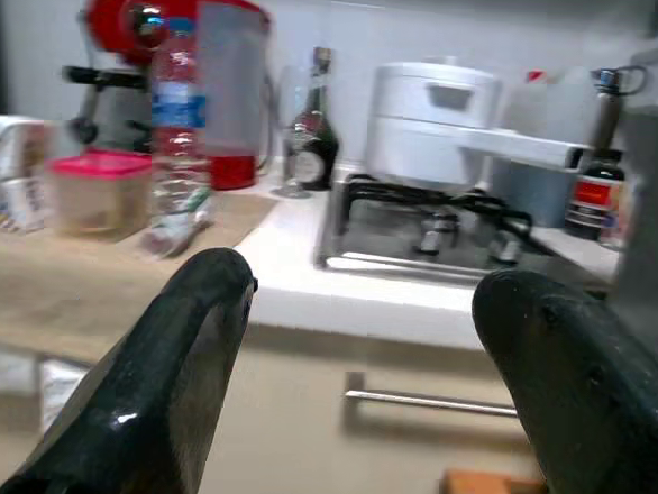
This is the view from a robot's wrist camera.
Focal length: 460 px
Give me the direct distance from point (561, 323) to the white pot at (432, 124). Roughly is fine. 22 in
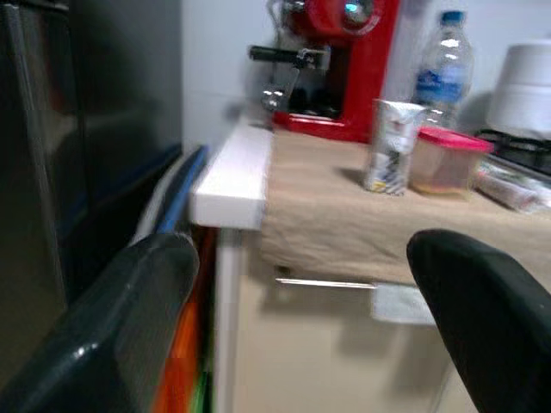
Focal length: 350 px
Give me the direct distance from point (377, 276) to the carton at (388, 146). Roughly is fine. 5 in
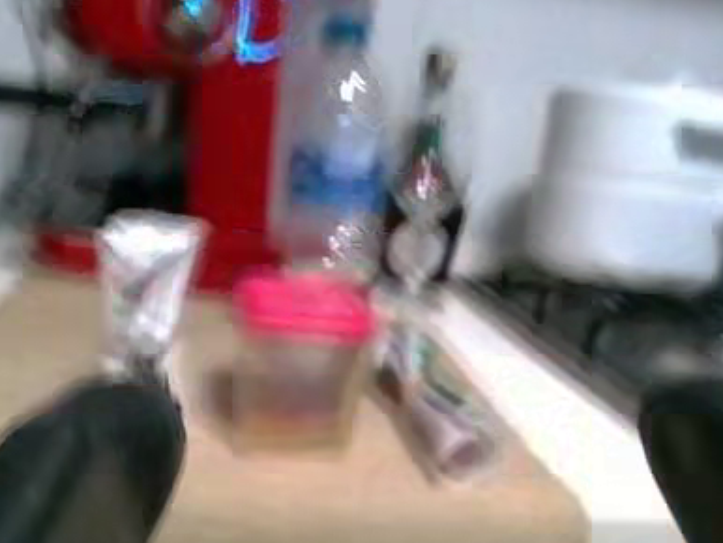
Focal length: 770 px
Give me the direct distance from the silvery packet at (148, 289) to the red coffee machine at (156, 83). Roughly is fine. 13 in
